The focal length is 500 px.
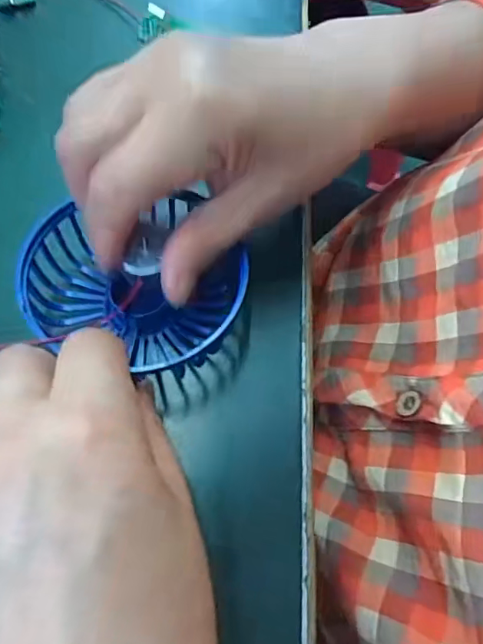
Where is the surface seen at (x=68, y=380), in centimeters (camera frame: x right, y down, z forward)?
(-4.9, 1.6, 14.3)

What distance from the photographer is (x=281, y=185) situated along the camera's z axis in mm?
183

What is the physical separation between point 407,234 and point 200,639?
7.89 inches

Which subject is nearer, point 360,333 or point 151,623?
point 151,623

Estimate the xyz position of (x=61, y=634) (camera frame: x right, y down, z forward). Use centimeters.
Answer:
(-4.0, 6.9, 11.3)

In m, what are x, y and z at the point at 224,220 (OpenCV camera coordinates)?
(-0.006, -0.038, 0.185)

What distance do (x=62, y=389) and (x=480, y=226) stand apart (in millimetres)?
180

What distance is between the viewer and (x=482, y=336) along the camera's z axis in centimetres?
21.1

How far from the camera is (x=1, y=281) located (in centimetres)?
27.2

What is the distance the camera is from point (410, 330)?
0.254m

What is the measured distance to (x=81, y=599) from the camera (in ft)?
0.373

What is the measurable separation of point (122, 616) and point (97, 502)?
0.026m

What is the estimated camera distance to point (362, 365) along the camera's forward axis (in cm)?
26.9

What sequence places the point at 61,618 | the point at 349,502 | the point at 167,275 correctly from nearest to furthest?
the point at 61,618 → the point at 167,275 → the point at 349,502

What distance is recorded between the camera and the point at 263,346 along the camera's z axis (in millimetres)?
243

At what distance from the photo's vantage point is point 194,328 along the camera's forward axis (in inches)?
8.73

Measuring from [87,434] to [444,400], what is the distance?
15.7 centimetres

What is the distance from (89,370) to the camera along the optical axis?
14.7cm

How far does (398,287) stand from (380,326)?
0.024 meters

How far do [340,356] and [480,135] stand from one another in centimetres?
13.8

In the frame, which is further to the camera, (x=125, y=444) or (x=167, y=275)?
(x=167, y=275)

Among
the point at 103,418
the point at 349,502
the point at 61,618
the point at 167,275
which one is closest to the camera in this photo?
the point at 61,618
